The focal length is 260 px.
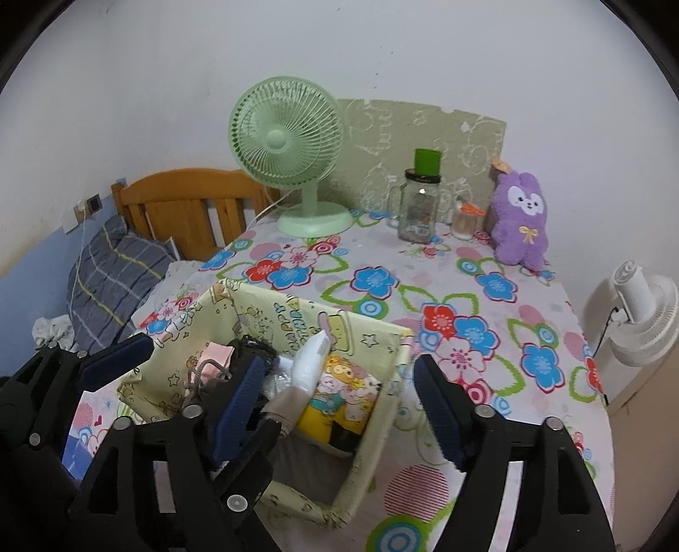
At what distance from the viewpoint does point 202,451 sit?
0.203 feet

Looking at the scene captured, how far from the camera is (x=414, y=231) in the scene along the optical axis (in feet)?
1.580

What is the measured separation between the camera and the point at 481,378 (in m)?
0.258

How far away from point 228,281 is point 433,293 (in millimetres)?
289

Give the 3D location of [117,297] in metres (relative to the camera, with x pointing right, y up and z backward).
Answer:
(-0.752, -0.020, -0.660)

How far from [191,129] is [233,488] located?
91.2cm

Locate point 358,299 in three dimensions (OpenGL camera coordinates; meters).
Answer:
(0.031, -0.012, -0.374)

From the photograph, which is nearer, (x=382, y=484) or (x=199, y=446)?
(x=199, y=446)

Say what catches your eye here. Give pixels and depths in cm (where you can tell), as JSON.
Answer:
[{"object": "green desk fan", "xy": [293, 153], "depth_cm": 38.7}, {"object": "pale yellow fabric basket", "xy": [382, 408], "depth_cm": 15.2}, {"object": "green lid", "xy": [427, 162], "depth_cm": 41.1}, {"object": "purple plush rabbit", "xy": [522, 217], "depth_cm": 40.9}, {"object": "yellow cartoon plush", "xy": [344, 395], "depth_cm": 18.7}, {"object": "white fan", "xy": [641, 314]}]

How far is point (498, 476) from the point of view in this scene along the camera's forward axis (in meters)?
0.044

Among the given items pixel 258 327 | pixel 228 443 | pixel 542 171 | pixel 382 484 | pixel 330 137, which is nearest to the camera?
pixel 228 443

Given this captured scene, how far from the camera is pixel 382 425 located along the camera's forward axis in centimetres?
14.0

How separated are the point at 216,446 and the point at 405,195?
481 mm

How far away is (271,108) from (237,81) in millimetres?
352

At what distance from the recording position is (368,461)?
0.120 metres

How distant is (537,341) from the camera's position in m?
0.293

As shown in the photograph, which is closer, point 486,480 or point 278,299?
point 486,480

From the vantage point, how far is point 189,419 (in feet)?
0.222
